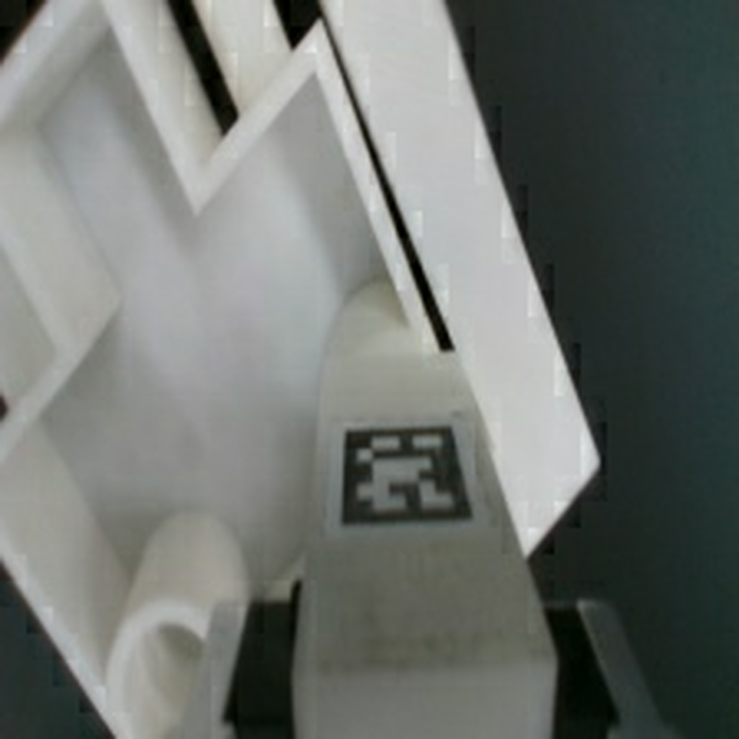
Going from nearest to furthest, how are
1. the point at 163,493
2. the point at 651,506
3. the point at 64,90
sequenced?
the point at 64,90
the point at 163,493
the point at 651,506

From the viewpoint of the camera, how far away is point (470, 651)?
0.061m

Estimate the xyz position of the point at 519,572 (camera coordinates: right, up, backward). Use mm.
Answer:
(19, -15, -69)

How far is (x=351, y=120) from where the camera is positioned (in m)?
0.114

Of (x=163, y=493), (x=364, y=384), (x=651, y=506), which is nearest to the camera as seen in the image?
(x=364, y=384)

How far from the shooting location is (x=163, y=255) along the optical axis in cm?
14.1

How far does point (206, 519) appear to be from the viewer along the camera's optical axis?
156mm

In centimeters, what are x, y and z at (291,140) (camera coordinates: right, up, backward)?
(-2.2, 3.3, -13.9)

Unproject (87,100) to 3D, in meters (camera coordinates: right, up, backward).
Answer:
(-0.073, 0.037, -0.132)

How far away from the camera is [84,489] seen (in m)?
0.152

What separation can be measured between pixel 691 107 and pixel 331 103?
0.108 m

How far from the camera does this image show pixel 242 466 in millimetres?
156

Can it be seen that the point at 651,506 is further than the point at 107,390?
Yes

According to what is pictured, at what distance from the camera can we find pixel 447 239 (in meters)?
0.122

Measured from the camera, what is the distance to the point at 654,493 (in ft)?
0.572

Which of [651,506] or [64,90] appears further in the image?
[651,506]

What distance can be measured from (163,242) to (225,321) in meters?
0.020

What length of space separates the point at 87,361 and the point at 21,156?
0.117 ft

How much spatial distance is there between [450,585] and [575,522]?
121 mm

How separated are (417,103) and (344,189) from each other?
33 mm

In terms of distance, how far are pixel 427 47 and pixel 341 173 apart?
0.120ft

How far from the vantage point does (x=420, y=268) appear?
0.141 metres

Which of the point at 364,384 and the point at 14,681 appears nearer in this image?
the point at 364,384
